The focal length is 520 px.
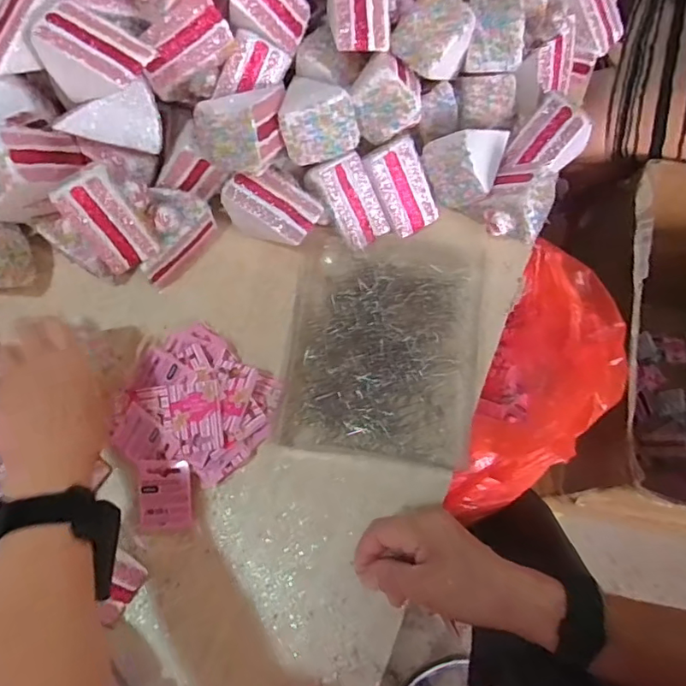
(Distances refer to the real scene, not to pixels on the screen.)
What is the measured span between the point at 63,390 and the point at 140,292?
183 mm

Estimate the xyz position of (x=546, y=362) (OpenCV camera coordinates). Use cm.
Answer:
(26.1, 2.5, 67.5)

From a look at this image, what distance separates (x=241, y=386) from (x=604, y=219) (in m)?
0.880

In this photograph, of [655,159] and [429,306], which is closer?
[429,306]

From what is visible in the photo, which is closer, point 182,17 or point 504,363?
point 182,17

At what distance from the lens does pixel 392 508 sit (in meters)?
0.475

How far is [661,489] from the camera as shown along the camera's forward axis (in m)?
1.408

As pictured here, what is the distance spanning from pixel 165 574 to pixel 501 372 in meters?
0.460

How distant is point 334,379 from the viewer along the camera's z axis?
502 millimetres

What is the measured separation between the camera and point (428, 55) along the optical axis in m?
0.492

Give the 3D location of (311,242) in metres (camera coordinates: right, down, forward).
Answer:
(-0.032, -0.104, 0.544)

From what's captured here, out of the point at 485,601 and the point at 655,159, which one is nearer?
the point at 485,601

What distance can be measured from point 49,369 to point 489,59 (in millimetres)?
497

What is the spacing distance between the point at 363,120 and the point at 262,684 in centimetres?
51.0

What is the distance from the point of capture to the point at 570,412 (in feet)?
1.860

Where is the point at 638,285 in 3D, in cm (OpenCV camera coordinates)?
(49.3, -9.6, 87.4)

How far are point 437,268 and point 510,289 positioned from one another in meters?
0.079

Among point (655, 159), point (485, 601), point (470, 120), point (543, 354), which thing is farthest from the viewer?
point (655, 159)

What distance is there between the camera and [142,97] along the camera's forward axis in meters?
0.479

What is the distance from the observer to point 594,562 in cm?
130.4

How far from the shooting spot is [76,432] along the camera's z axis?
15.10 inches

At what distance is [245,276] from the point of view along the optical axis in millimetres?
552

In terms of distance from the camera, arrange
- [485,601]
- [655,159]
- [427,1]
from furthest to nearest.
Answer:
[655,159] → [427,1] → [485,601]
